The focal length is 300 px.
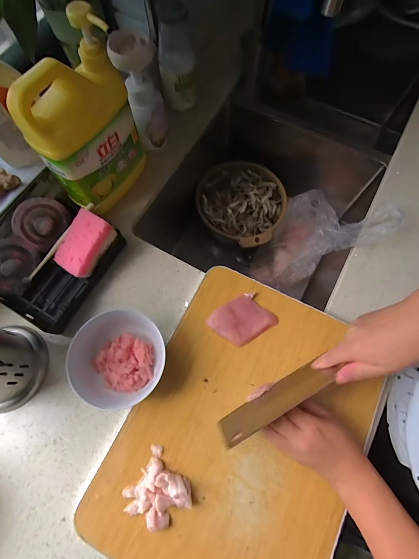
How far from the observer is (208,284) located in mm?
464

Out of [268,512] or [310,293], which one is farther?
[310,293]

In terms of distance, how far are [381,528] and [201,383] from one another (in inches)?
9.66

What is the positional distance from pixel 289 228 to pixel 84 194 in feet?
1.54

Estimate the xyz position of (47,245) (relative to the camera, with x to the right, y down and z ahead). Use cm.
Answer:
(-26.0, -5.4, 47.3)

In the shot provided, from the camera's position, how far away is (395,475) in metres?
0.37

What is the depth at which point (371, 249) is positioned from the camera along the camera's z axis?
494 mm

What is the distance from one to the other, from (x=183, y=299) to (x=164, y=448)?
8.31 inches

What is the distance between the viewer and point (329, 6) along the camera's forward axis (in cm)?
33.4

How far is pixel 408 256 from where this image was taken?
495 mm

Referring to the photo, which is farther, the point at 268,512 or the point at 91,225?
the point at 91,225

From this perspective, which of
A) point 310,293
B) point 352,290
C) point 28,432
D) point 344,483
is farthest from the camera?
point 310,293

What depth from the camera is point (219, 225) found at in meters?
0.68

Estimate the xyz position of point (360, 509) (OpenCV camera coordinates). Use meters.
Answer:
(0.166, 0.253, 0.325)

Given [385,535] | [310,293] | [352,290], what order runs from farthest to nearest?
[310,293]
[352,290]
[385,535]

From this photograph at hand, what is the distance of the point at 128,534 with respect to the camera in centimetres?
35.9

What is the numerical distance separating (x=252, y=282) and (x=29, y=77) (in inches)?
14.74

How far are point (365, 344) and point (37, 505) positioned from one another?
452mm

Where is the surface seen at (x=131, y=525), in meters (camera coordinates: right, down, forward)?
(-0.096, 0.303, 0.363)

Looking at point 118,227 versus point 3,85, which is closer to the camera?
point 3,85

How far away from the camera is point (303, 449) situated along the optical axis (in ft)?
1.12

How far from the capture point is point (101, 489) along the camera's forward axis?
375mm

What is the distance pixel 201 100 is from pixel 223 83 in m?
0.20
